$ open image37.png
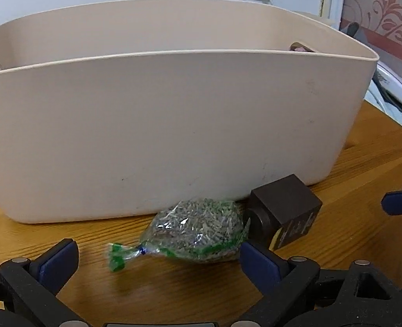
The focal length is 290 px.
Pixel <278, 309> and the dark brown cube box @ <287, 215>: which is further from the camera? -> the dark brown cube box @ <287, 215>
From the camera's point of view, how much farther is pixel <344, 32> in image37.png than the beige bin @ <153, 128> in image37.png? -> 50.2 centimetres
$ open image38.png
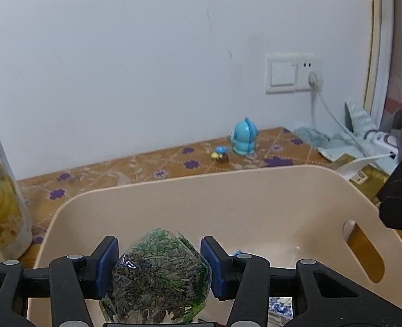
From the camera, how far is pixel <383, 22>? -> 63.1 centimetres
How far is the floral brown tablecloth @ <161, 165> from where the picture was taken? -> 53.2 centimetres
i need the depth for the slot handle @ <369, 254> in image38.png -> 33.4 centimetres
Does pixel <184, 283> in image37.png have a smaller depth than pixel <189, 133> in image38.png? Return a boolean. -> true
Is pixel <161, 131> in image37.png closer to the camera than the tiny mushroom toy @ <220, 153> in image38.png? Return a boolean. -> true
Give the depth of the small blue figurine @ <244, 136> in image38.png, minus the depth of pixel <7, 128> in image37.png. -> 42.3 centimetres
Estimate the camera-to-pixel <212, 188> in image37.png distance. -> 18.1 centimetres
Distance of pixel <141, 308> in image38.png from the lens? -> 11.0 centimetres
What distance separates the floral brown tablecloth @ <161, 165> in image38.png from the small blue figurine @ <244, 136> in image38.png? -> 16.3 centimetres
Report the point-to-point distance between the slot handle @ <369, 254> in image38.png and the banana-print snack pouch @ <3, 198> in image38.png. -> 48.7 centimetres
